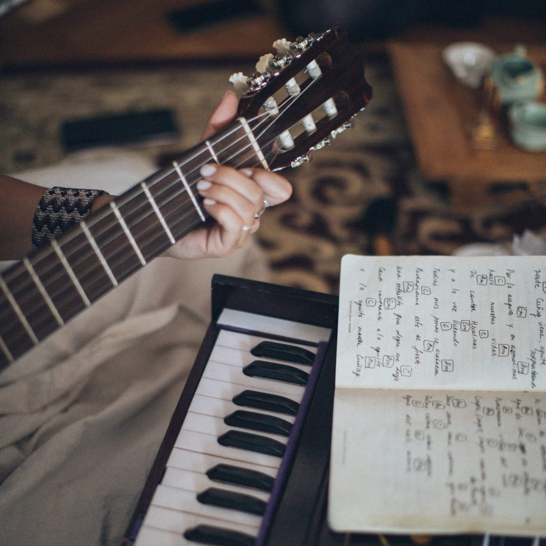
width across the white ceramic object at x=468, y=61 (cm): 8
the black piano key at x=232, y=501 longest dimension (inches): 2
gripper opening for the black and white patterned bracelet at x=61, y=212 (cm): 4
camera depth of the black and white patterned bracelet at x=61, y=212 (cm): 76
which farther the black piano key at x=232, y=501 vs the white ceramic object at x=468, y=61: white ceramic object
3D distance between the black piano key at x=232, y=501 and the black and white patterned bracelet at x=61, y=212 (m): 0.33
